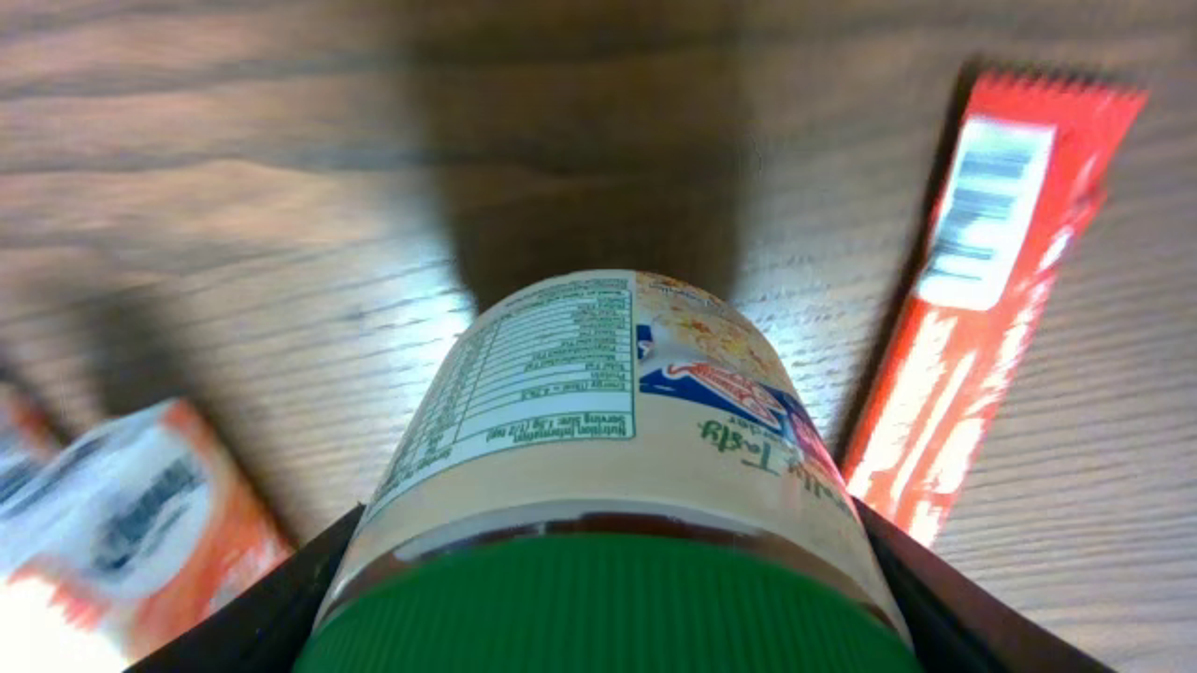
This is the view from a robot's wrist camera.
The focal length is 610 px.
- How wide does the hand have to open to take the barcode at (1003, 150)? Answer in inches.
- Around 0.6 in.
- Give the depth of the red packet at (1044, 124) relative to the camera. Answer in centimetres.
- Around 10.7 cm.
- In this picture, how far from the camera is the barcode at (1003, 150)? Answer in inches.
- Around 4.2 in.
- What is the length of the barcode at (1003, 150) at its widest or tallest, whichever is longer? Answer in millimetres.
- Around 34 mm.
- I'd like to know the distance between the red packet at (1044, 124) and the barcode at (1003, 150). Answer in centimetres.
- Around 0.8 cm.
